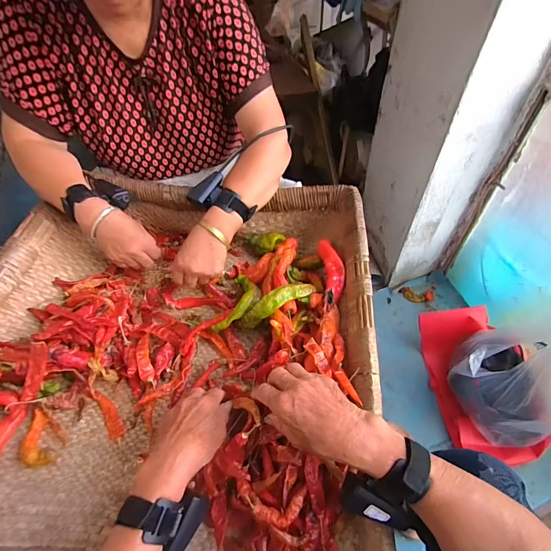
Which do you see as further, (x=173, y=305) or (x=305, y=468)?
(x=173, y=305)

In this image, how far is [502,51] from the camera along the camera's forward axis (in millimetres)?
644

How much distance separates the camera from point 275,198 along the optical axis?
646 mm

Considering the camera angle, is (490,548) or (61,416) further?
(61,416)

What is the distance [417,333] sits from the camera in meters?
0.964

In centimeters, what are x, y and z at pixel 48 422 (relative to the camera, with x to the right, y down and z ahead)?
(-30.6, 20.3, 44.2)

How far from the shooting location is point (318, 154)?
134.5 centimetres

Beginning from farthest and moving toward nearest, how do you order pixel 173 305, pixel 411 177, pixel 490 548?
pixel 411 177 → pixel 173 305 → pixel 490 548

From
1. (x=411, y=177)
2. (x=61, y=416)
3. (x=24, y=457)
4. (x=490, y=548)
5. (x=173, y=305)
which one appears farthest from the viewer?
(x=411, y=177)

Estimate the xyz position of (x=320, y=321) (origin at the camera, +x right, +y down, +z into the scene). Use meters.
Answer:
(0.068, 0.071, 0.479)

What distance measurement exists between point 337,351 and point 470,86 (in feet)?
1.974

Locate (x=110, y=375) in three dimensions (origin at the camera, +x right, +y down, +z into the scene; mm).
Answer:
(-242, 152, 485)

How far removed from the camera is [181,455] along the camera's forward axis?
32.1 centimetres

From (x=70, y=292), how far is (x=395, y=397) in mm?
777

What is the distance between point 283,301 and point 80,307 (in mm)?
334

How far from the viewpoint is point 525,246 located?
810mm

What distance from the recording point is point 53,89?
2.064 ft

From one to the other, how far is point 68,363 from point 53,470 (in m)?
0.140

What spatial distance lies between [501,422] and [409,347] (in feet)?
1.086

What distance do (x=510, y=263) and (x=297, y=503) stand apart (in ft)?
2.812

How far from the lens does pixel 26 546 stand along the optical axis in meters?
0.345

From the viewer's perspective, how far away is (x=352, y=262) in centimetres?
52.5

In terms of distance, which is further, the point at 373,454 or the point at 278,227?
the point at 278,227
